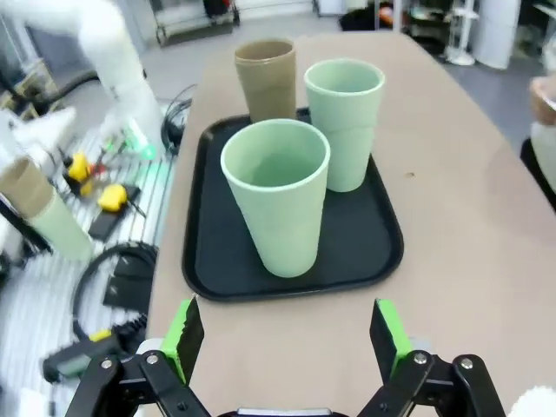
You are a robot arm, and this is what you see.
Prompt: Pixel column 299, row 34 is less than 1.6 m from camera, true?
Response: no

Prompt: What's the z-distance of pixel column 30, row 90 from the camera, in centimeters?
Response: Maybe 220.1 cm.

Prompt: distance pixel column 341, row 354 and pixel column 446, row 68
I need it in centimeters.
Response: Roughly 281.8 cm in a straight line.

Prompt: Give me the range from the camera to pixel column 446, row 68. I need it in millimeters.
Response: Its depth is about 2262 mm.

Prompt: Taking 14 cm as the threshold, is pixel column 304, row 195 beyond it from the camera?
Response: yes

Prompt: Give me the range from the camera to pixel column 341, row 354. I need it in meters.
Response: Roughly 0.293 m.

